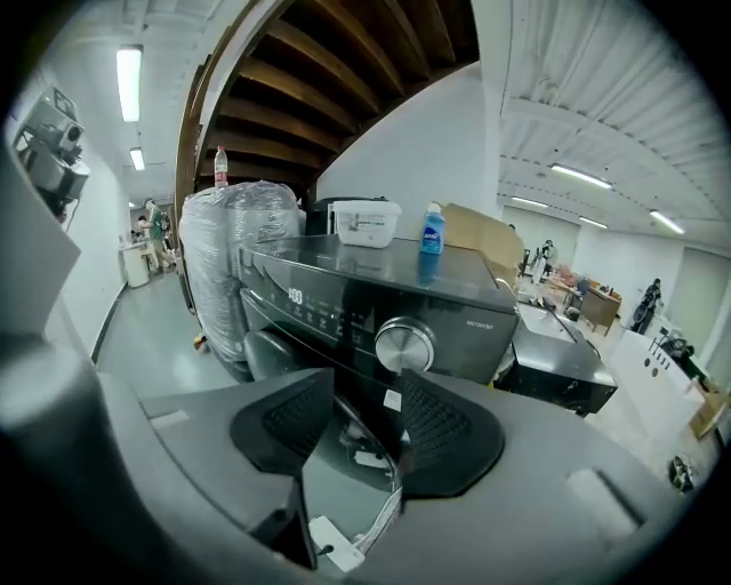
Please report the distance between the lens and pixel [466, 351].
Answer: 15.3 centimeters
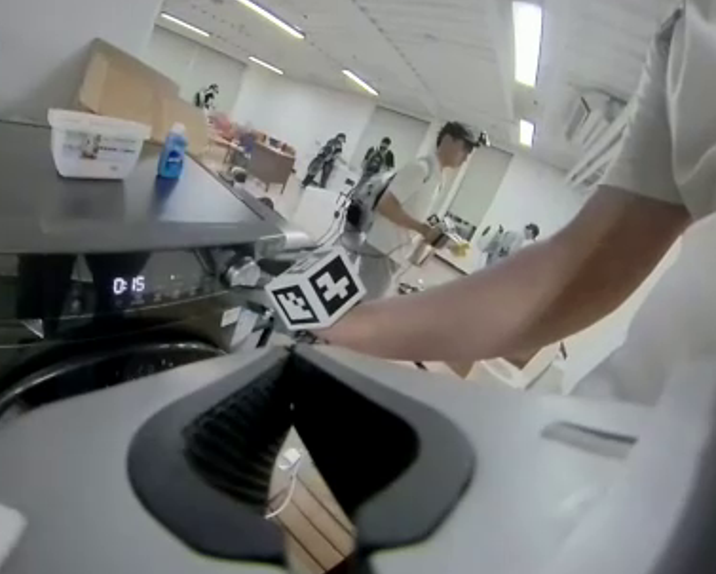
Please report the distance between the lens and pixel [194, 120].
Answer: 90.6 centimeters
